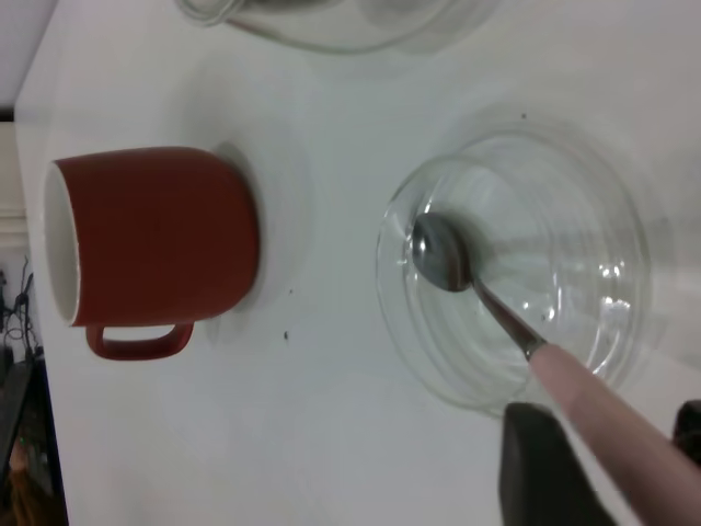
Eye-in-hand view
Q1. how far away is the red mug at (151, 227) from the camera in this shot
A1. Close to 30.1 centimeters.

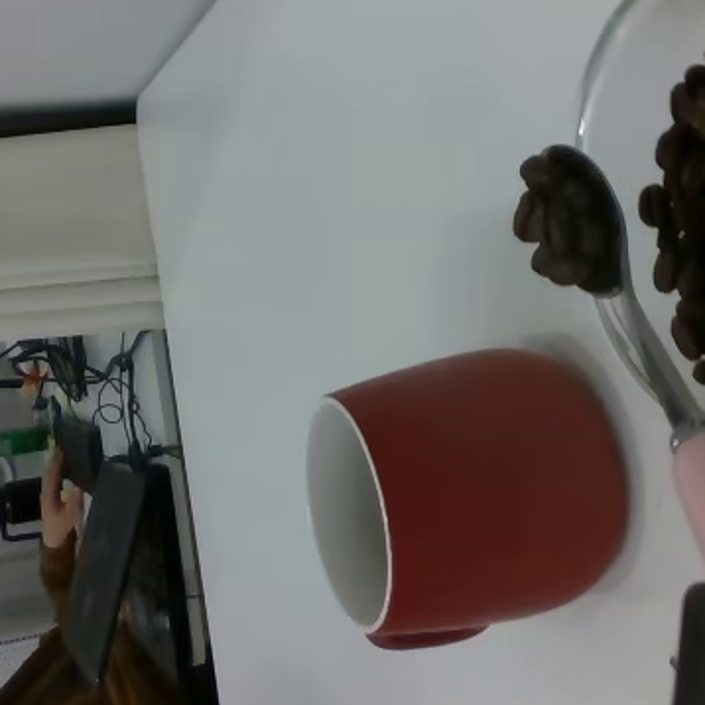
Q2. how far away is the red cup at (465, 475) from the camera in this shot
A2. Close to 36.6 centimeters.

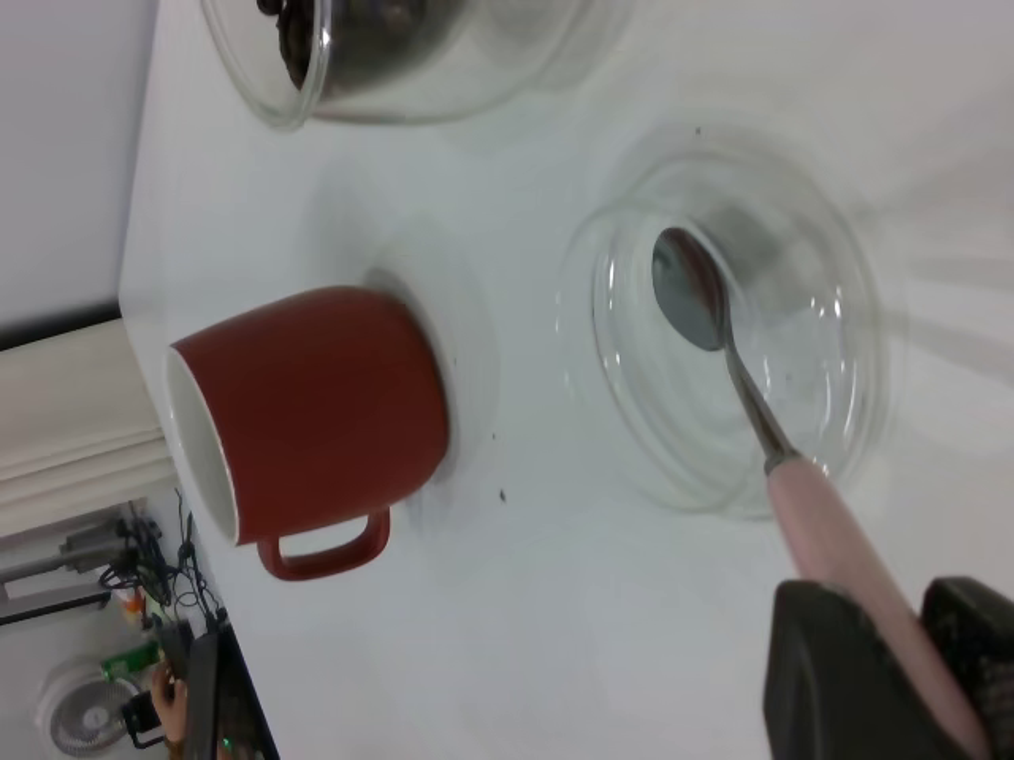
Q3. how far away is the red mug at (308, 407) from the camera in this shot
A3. Close to 34.2 centimeters.

